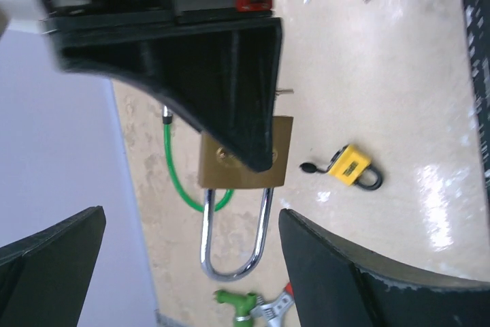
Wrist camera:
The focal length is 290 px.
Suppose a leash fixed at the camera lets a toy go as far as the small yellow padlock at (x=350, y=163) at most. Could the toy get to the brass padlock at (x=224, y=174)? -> yes
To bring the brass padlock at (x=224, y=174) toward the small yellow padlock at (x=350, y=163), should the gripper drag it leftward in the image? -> no
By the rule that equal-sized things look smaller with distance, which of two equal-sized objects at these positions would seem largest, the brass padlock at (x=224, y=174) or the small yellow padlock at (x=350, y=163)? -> the brass padlock
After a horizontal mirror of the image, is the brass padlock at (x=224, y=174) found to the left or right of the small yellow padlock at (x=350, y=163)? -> right
